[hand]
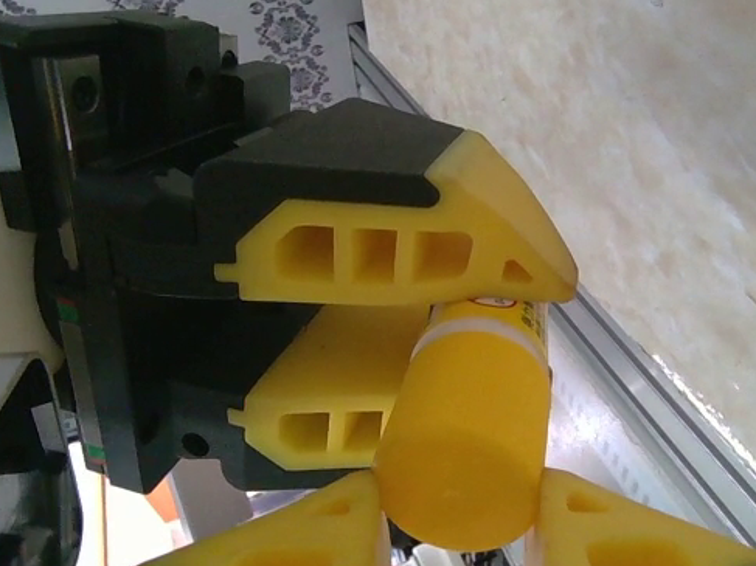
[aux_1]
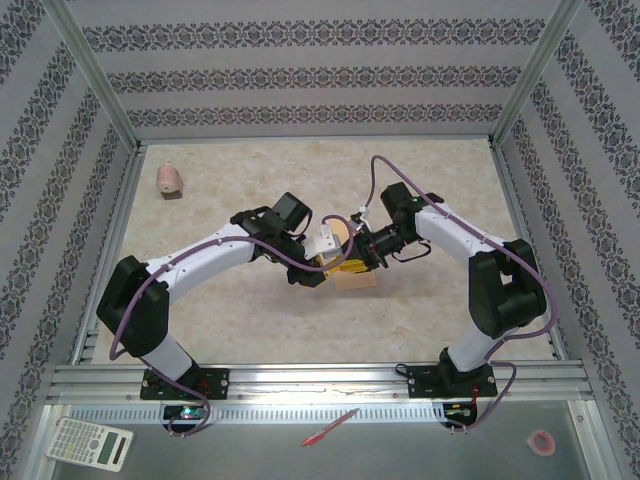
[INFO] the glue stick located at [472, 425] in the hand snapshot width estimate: 23 mm
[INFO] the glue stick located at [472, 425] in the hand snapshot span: 41 mm
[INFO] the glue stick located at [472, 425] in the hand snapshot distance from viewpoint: 83 mm
